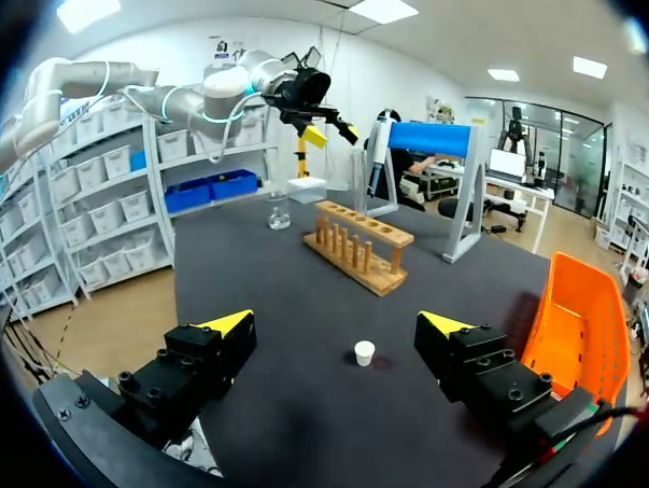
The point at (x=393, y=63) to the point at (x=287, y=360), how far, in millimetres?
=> They're about 4178mm apart.
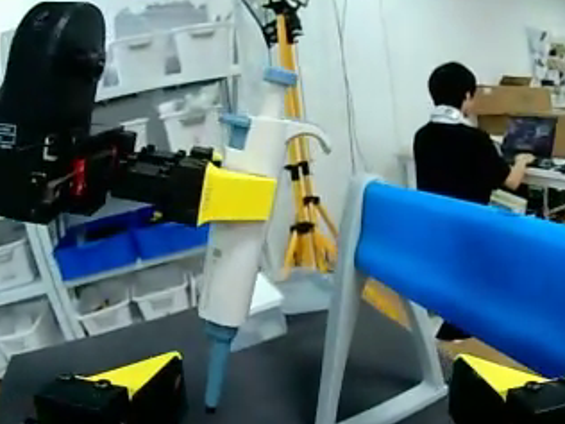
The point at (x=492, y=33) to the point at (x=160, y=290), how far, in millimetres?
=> They're about 3583mm apart.
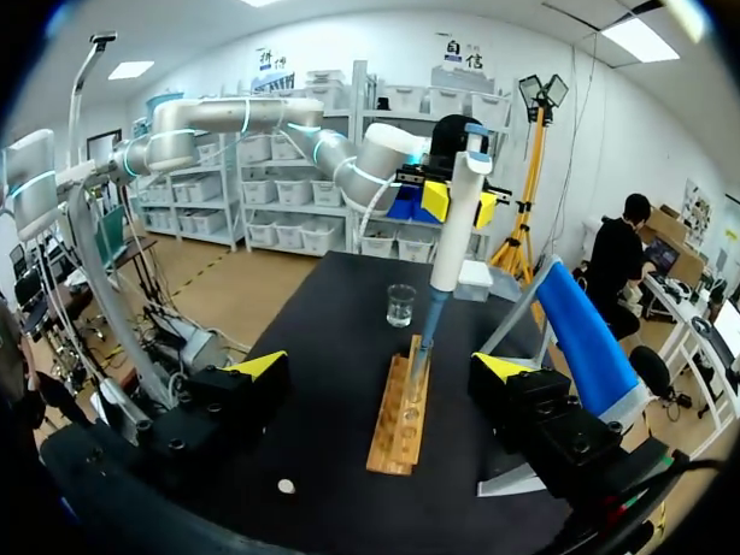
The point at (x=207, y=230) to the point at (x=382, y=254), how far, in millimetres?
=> They're about 2123mm apart.
